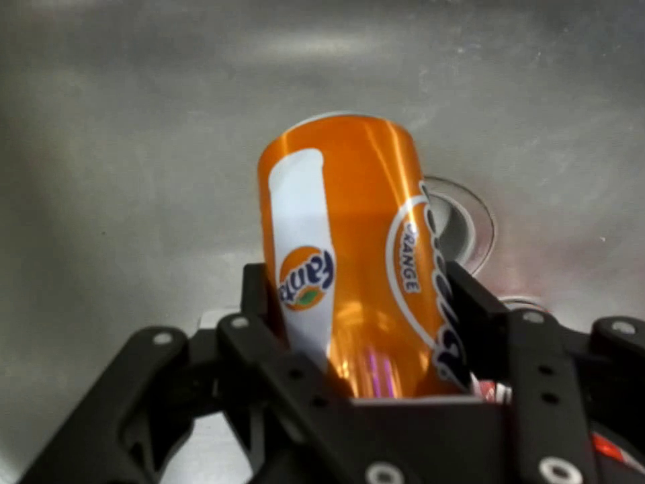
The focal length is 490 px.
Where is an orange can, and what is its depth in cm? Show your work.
Pixel: (359, 221)
Edge pixels: (269, 280), (438, 244)
Apparent size = sqrt((438 - 269)^2 + (280 - 244)^2) = 173 px
Real size ≈ 5.1 cm
Distance from the camera = focal length * real size / apparent size = 490 * 5.1 / 173 = 14.4 cm
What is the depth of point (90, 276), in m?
0.262
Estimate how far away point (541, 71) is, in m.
0.204
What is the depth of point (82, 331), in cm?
26.0
